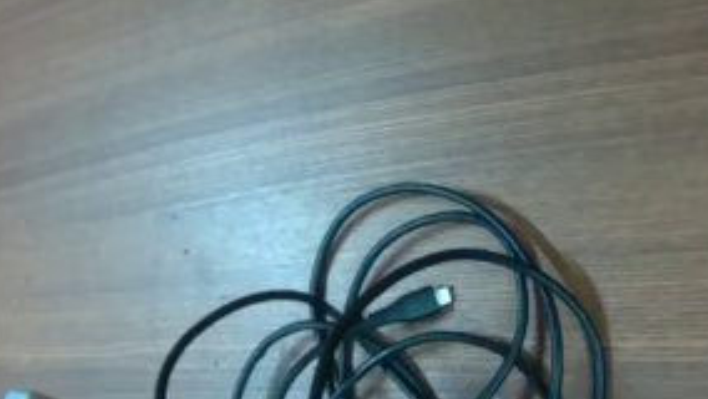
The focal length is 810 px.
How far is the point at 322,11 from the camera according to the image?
1.684ft

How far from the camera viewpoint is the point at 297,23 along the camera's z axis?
1.709 ft

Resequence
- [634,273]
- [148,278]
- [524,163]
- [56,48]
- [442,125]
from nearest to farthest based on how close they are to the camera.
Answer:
[634,273] < [524,163] < [442,125] < [148,278] < [56,48]

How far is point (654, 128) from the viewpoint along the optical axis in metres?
0.394

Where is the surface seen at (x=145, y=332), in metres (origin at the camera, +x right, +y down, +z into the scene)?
(-0.134, 0.087, 0.539)

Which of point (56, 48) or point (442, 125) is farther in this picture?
point (56, 48)

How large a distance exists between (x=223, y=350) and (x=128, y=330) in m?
0.081

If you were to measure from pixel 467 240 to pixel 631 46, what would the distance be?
5.26 inches

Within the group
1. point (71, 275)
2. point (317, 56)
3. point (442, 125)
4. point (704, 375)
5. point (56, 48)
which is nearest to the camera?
point (704, 375)

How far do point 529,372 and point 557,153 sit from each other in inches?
4.48

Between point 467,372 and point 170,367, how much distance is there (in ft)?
0.657

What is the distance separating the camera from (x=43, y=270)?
0.599 meters

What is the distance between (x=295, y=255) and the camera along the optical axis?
0.490 meters

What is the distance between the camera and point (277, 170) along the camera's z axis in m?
0.508

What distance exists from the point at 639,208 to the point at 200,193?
0.281 m

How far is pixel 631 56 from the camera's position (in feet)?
1.334

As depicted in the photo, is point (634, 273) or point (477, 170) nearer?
point (634, 273)

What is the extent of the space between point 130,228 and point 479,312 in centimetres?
26.0

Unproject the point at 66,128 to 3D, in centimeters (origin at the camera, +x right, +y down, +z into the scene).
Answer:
(-21.1, -5.3, 61.4)

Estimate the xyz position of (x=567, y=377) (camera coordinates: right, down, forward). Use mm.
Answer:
(106, 88, 395)

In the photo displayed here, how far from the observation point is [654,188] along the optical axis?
0.389 m

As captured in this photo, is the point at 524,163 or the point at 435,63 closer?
the point at 524,163

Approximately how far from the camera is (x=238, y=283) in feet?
1.668
